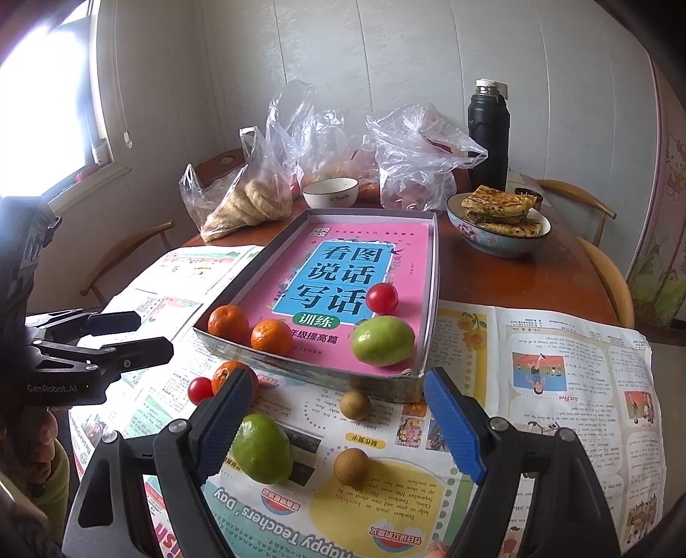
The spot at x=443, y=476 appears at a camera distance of 14 centimeters.
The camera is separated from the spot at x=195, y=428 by 7 centimeters.
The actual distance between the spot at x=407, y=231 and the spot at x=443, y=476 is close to 34 centimeters.
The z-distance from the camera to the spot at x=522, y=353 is 21 centimeters.
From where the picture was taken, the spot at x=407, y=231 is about 40 centimeters away.
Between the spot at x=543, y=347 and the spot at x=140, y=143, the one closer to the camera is the spot at x=543, y=347.
